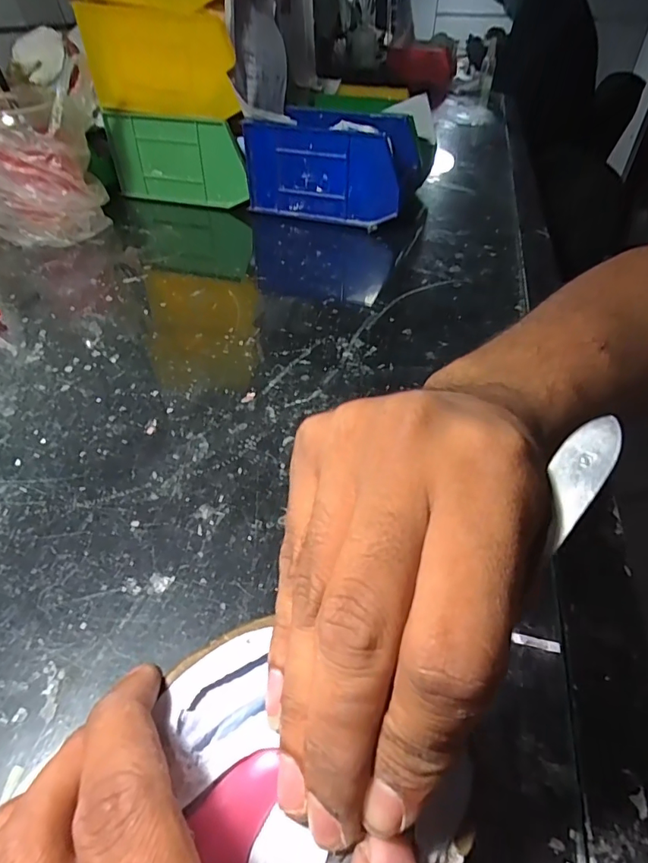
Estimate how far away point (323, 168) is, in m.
0.47
